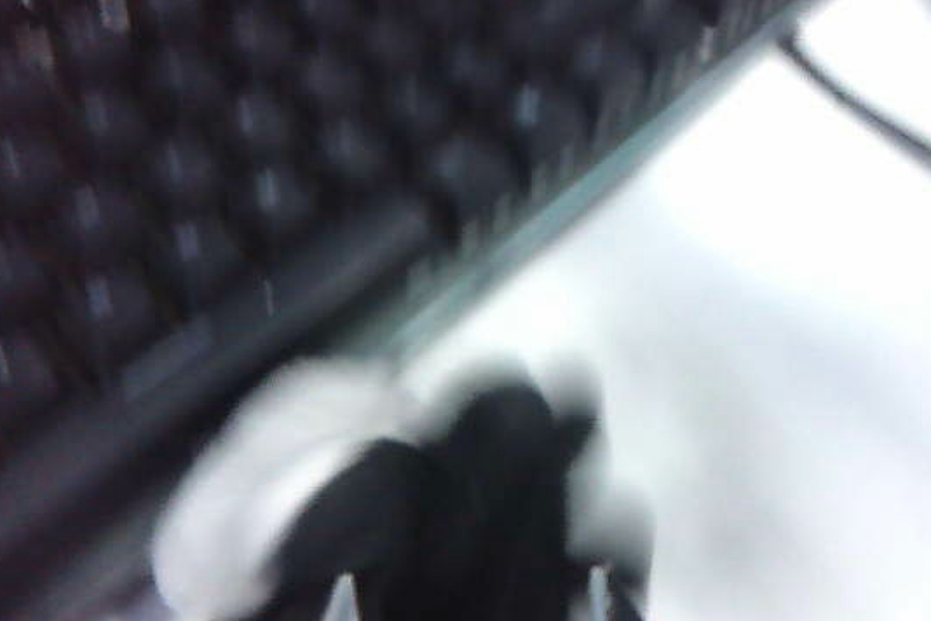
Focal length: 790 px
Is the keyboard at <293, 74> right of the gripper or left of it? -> Left for the keyboard at <293, 74>.
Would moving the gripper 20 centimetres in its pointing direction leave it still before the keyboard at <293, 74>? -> nope
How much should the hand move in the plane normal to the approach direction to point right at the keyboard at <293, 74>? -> It's 5.0 centimetres to the left and 2.9 centimetres up.
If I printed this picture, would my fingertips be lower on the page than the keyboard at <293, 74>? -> Yep.
